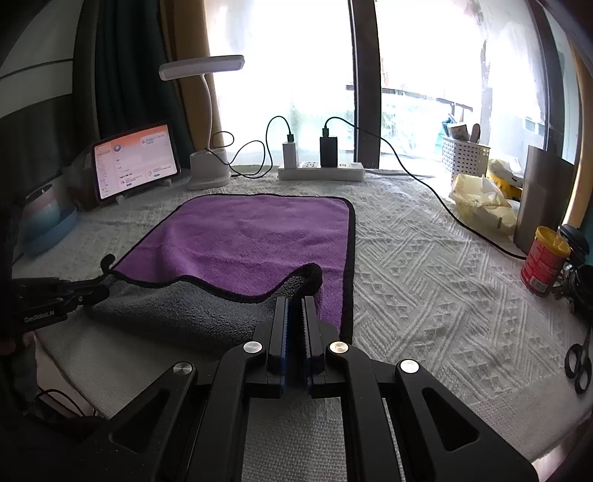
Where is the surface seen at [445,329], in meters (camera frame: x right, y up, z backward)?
(0.122, -0.070, -0.144)

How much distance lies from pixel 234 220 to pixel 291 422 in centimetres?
27.2

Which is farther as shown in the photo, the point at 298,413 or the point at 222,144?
the point at 222,144

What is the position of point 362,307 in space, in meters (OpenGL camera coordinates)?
(0.057, -0.054, -0.180)

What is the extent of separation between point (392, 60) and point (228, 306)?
0.717 metres

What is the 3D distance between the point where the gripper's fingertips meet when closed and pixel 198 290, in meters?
0.081

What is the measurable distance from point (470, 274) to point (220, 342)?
0.812 feet

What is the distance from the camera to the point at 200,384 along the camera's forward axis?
0.061 meters

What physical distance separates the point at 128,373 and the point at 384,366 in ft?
0.582

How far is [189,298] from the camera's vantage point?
0.503 feet

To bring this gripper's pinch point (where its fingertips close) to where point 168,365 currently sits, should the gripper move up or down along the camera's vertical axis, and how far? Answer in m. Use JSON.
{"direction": "down", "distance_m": 0.054}

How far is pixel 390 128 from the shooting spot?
57.3 centimetres

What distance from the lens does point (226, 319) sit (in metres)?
0.137

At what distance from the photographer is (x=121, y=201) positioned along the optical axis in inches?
17.77

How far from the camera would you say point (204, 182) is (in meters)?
0.480

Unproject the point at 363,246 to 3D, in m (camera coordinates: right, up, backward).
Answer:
(0.081, -0.005, -0.256)

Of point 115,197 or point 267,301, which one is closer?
point 267,301

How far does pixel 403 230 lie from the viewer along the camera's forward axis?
0.282 m

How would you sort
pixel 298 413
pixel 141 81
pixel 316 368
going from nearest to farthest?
1. pixel 316 368
2. pixel 298 413
3. pixel 141 81

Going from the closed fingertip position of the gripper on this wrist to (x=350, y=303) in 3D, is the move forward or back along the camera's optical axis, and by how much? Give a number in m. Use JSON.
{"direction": "forward", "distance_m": 0.051}

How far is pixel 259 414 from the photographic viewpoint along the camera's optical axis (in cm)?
10.8

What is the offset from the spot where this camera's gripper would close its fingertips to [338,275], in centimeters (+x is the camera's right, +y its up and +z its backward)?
(4.0, 0.5, -8.1)

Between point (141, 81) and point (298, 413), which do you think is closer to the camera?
point (298, 413)

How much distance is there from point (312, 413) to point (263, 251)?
0.175 metres

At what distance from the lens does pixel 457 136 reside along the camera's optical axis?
14.03 inches

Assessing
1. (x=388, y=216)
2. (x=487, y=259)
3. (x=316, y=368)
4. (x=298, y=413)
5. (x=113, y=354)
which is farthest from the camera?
(x=388, y=216)

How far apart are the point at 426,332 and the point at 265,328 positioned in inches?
5.19
